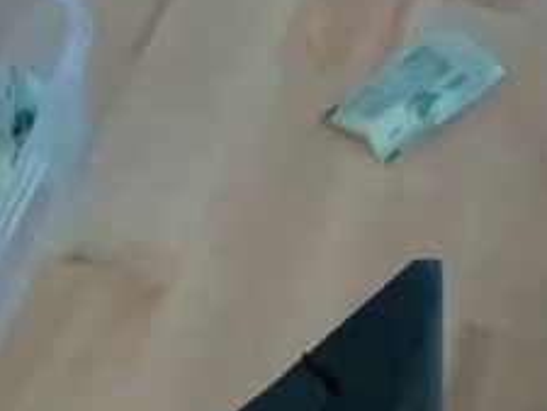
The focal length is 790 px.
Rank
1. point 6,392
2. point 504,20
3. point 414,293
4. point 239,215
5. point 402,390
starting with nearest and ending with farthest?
point 402,390 → point 414,293 → point 6,392 → point 239,215 → point 504,20

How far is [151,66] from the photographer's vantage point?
292 mm

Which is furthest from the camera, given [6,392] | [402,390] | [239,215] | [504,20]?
[504,20]

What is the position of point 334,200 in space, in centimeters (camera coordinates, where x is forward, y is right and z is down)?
(26.2, 2.1, -0.2)

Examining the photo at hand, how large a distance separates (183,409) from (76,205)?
0.075 metres

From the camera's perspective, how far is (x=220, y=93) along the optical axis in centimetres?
28.5

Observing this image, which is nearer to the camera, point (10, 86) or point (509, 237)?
point (509, 237)

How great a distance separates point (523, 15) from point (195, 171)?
0.453ft

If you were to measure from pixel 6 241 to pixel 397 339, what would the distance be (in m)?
0.200

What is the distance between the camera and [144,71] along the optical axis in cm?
29.2

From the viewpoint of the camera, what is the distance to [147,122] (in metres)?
0.281

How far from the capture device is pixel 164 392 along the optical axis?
0.778ft

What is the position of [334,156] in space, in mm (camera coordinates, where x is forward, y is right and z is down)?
(270, 21, -16)

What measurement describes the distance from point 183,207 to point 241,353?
0.172 ft

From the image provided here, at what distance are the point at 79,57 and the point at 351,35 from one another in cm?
9.9

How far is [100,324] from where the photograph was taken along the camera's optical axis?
9.79 inches

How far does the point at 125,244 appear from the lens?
0.260 metres

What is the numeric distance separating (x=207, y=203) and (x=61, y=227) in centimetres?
4.4

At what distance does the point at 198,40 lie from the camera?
29.7 centimetres

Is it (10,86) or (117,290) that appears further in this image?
(10,86)

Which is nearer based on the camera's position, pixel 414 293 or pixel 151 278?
pixel 414 293

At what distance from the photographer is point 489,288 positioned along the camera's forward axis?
0.244m

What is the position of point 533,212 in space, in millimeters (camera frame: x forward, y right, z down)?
(255, 86, 3)
